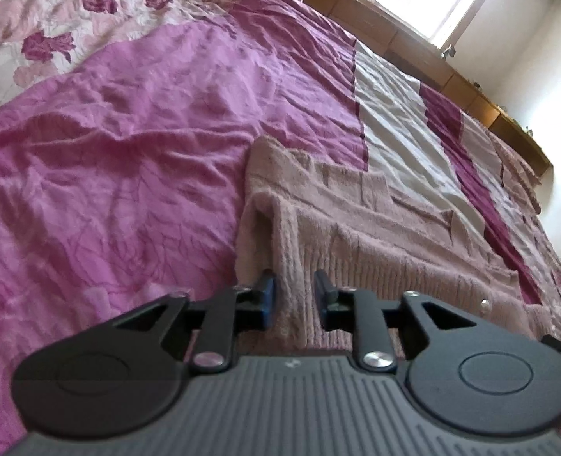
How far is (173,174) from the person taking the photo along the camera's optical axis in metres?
0.22

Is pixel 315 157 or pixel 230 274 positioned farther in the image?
pixel 315 157

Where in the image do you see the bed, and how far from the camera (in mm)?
[114,160], 206 mm

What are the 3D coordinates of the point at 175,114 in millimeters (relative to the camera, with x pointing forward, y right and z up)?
(283, -115, 121)

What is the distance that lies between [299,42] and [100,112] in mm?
606

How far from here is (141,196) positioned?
0.20 m

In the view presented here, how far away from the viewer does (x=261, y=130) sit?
0.32 m

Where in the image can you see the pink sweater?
(367,238)

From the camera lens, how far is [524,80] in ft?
6.20

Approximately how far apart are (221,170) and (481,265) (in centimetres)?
38.2

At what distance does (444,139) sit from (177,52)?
764mm

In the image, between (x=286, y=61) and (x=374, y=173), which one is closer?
(x=374, y=173)

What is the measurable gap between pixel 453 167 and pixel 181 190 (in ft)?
2.14

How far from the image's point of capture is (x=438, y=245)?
12.28 inches

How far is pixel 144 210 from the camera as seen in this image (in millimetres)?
193

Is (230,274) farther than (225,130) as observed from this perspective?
No

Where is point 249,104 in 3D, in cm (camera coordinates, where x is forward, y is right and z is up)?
(36.0, -4.3, 16.3)

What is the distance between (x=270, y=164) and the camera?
26.3 cm

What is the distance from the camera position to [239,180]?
253mm
